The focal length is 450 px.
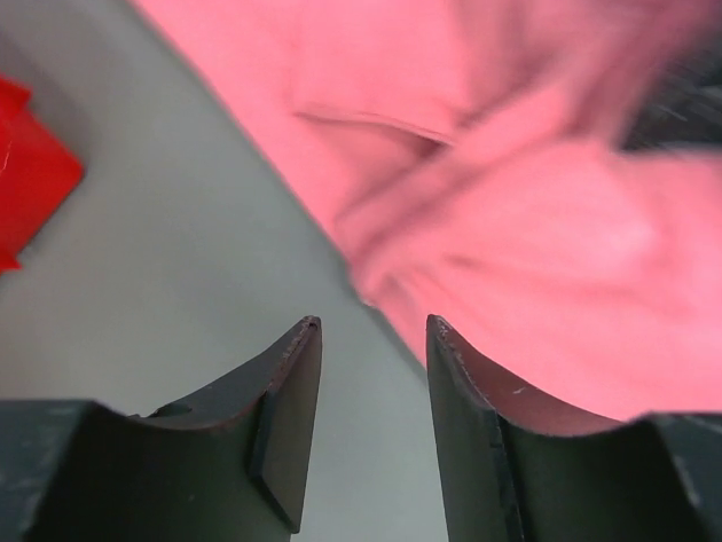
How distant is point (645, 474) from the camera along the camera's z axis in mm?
34

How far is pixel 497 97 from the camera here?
0.19 m

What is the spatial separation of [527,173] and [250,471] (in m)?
0.16

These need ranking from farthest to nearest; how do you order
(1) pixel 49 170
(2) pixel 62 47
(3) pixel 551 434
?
(2) pixel 62 47 > (1) pixel 49 170 > (3) pixel 551 434

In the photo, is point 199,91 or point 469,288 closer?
point 469,288

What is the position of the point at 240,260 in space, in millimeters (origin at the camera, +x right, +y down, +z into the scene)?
(-60, -5, 224)

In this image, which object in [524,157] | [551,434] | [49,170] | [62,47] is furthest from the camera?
[62,47]

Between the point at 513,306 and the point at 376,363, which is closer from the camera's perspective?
the point at 513,306

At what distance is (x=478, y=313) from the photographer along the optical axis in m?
0.20

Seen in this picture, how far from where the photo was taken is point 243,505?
0.223 feet

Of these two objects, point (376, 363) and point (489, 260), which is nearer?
point (489, 260)

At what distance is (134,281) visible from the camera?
229mm

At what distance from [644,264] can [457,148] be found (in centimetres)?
9.6

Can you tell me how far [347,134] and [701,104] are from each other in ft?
0.45

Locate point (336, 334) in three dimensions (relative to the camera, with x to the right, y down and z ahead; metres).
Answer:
(-0.012, 0.031, 0.222)

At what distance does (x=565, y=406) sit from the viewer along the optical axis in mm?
77

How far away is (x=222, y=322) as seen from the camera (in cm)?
22.7

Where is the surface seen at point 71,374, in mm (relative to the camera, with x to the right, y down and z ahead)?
(-151, 54, 235)

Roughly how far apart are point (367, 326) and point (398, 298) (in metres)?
0.03

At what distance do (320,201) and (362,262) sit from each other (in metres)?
0.04

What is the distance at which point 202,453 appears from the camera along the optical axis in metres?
0.05

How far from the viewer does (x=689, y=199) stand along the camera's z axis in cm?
18.8

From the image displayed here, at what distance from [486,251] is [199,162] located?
0.478 feet
